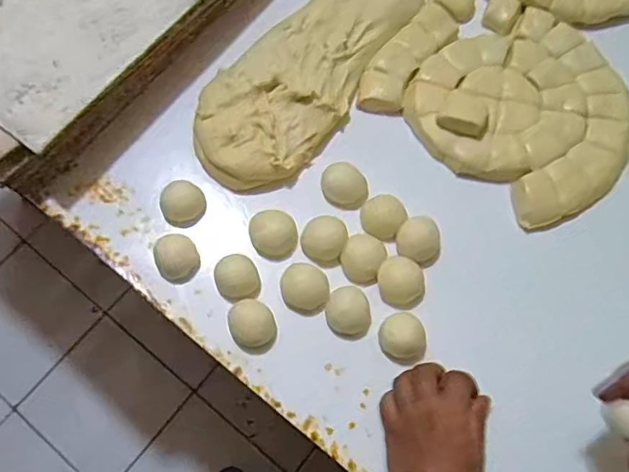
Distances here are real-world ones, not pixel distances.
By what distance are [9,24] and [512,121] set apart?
586 mm

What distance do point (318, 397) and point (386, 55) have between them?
414mm

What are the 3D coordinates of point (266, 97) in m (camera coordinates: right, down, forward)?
(-0.055, -0.159, 0.636)

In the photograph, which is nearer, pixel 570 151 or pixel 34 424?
pixel 570 151

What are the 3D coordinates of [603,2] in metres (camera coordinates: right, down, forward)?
(0.371, -0.301, 0.737)

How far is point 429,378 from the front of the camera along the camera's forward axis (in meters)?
0.53

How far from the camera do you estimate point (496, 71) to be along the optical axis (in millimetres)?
681

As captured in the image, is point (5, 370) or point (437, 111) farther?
point (5, 370)

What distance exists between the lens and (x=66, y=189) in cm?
62.4

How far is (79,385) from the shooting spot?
1.33 m

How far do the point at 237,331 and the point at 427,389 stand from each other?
0.20 metres

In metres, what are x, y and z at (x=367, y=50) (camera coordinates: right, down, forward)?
(0.065, -0.228, 0.691)

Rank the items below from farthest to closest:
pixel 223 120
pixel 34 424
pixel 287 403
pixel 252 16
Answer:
pixel 34 424
pixel 252 16
pixel 223 120
pixel 287 403

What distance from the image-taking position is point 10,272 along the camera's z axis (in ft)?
4.74

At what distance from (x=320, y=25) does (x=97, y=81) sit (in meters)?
0.27

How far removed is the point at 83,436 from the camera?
4.210 feet

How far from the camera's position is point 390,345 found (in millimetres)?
557

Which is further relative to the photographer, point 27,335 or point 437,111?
point 27,335

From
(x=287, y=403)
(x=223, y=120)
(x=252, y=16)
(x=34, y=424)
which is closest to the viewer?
(x=287, y=403)

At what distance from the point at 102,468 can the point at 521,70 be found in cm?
120.2

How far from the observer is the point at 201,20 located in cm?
66.2

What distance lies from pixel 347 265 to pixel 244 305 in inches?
4.69

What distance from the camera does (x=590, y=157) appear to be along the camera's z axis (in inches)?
25.54
